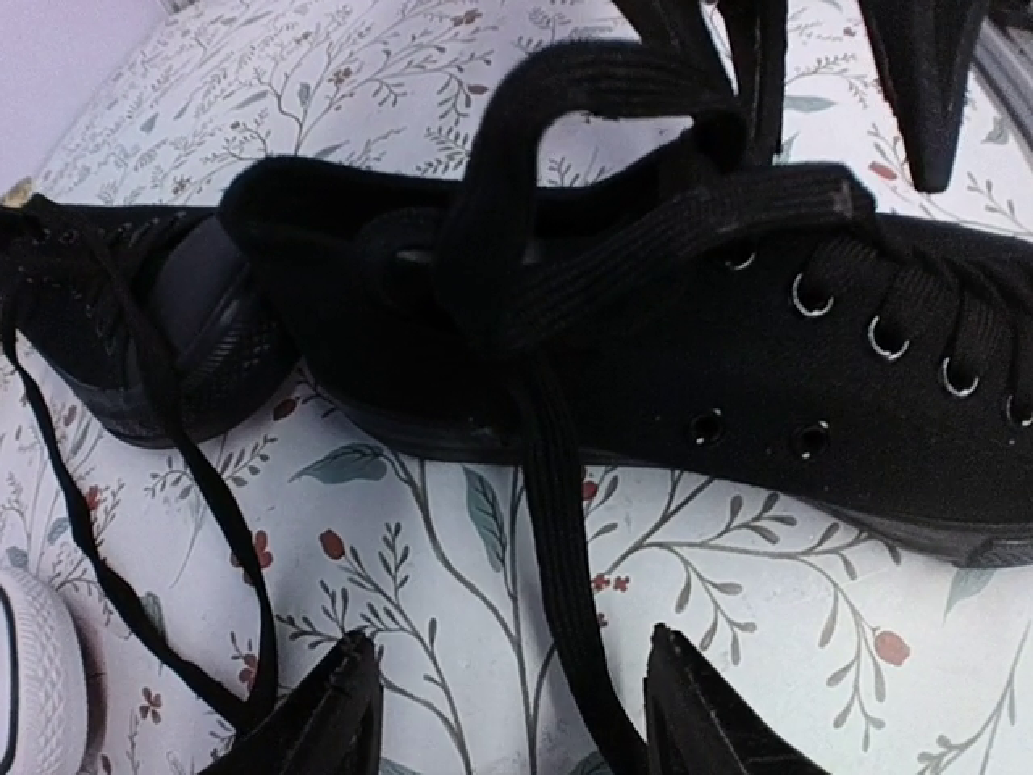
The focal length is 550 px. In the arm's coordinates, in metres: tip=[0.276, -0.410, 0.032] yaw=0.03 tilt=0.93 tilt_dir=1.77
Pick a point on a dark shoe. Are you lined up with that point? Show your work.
Dark shoe: at (191, 283)
Going straight down, the gripper lands at: (541, 653)
Error right in the image ≈ -0.090 m
Error up in the image ≈ 0.092 m
Image right, in the arm's axes = (cos(yaw), sin(yaw)) = (cos(0.03), sin(0.03)) = (1.000, 0.030)
Image up, in the arm's axes = (-sin(yaw), cos(yaw)) = (-0.030, 1.000)
Move = error right × image right + error up × image up = -0.090 × (1.000, 0.030) + 0.092 × (-0.030, 1.000) = (-0.093, 0.089) m
New position = tip + move = (0.276, -0.410) + (-0.093, 0.089) = (0.183, -0.321) m
Length of the move = √((-0.093)² + 0.089²) = 0.129 m
Lined up (within 0.02 m)? 0.129 ≥ 0.02, so no
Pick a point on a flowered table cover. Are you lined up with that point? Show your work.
Flowered table cover: at (883, 657)
Going straight down, the gripper lands at: (541, 653)
Error right in the image ≈ 0.082 m
Error up in the image ≈ -0.010 m
Image right, in the arm's axes = (cos(yaw), sin(yaw)) = (cos(0.03), sin(0.03)) = (1.000, 0.030)
Image up, in the arm's axes = (-sin(yaw), cos(yaw)) = (-0.030, 1.000)
Move = error right × image right + error up × image up = 0.082 × (1.000, 0.030) + (-0.010) × (-0.030, 1.000) = (0.082, -0.008) m
New position = tip + move = (0.276, -0.410) + (0.082, -0.008) = (0.358, -0.418) m
Length of the move = √(0.082² + (-0.008)²) = 0.082 m
Lined up (within 0.02 m)? 0.082 ≥ 0.02, so no
